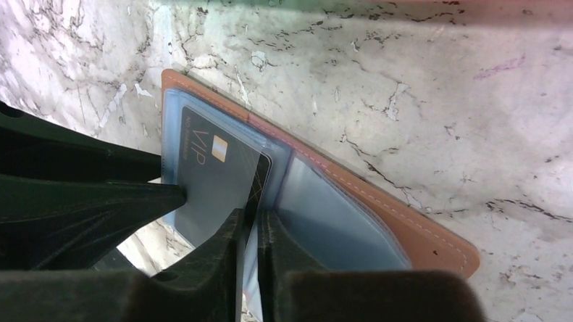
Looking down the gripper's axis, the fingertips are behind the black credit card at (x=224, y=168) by two centimetres.
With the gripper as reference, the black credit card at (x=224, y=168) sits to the left.
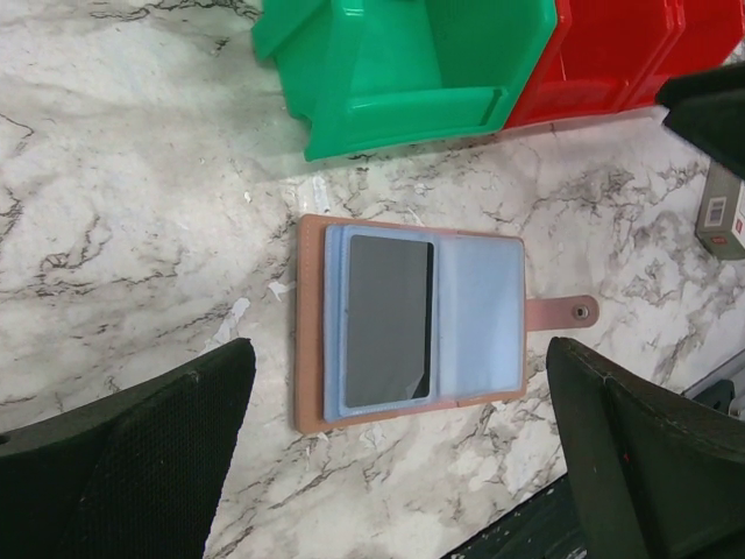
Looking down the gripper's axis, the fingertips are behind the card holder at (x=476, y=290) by eleven centimetres.
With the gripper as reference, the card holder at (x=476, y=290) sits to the right.
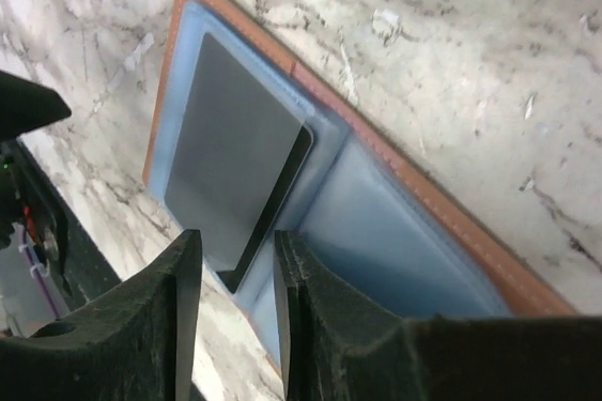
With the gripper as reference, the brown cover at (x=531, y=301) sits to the right.
